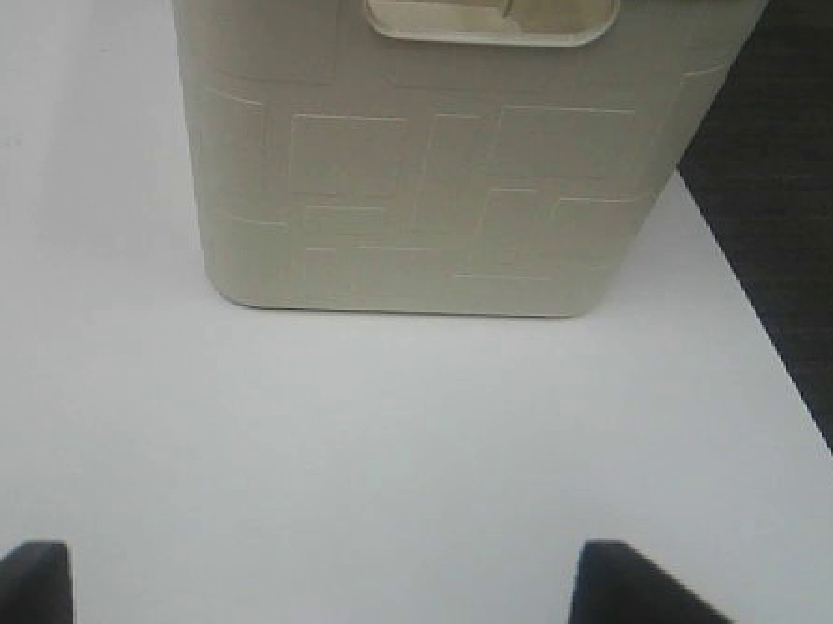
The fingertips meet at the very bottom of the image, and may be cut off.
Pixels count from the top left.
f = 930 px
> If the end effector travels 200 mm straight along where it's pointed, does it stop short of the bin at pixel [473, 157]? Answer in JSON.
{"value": true}
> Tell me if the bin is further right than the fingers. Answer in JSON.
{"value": true}
